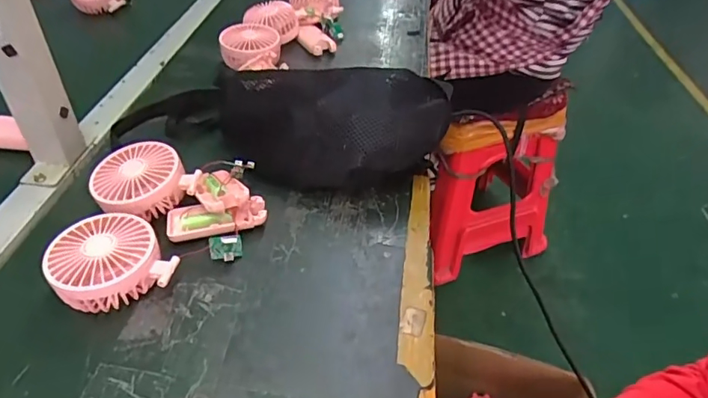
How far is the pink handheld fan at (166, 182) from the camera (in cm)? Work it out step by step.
Endpoints: (103, 158), (260, 225)
Physical size ~ 17.2 cm
Apparent size = sqrt((260 - 103)**2 + (225 - 158)**2) = 171 px
Focal length ~ 500 px
Depth = focal length * physical size / apparent size = 500 * 17.2 / 171 = 50.3 cm
